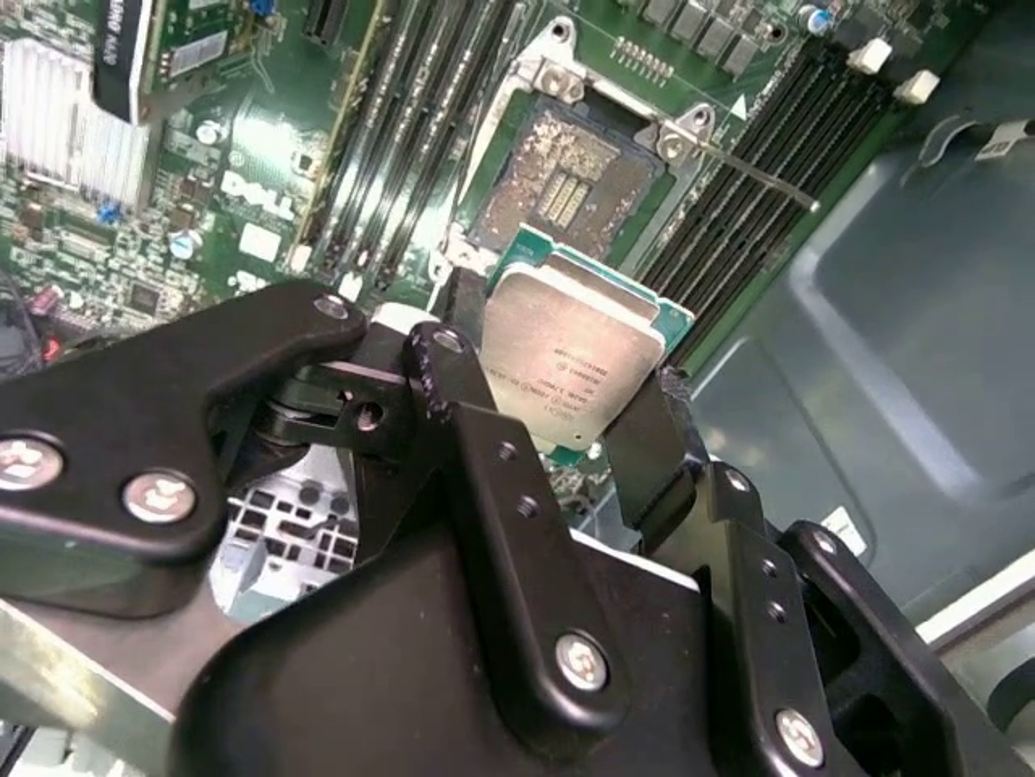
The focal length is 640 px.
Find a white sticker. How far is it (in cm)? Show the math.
Position in the image: (261, 243)
Edges: (241, 235), (277, 249)
Size in the image = √((277 - 241)² + (249 - 235)²) = 39 px
Physical size ≈ 1.4 cm
Distance = focal length × physical size / size in the image = 640 × 1.4 / 39 = 23.0 cm
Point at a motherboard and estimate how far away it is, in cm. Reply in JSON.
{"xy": [202, 152], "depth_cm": 22.4}
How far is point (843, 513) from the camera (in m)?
0.18
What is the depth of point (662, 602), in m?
0.09
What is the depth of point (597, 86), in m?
0.21
